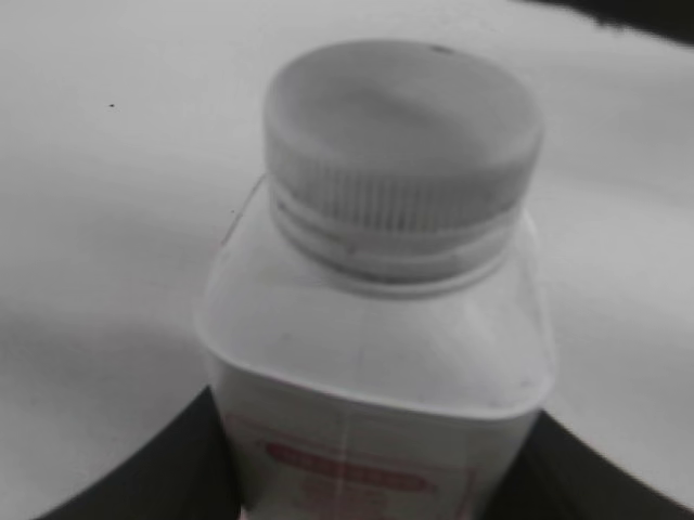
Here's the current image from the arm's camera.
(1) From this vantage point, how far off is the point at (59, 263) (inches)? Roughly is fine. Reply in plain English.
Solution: The point at (59, 263) is at a depth of 8 inches.
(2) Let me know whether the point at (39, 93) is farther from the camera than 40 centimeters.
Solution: No.
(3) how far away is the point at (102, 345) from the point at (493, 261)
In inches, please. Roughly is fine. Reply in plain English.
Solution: The actual distance between the point at (493, 261) and the point at (102, 345) is close to 6 inches.
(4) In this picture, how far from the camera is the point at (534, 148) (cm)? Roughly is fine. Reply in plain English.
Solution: The point at (534, 148) lies at roughly 26 centimeters from the camera.
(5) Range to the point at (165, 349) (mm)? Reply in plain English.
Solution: Relative to the camera, the point at (165, 349) sits at a depth of 173 millimeters.
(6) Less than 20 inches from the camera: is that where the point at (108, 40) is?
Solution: Yes.
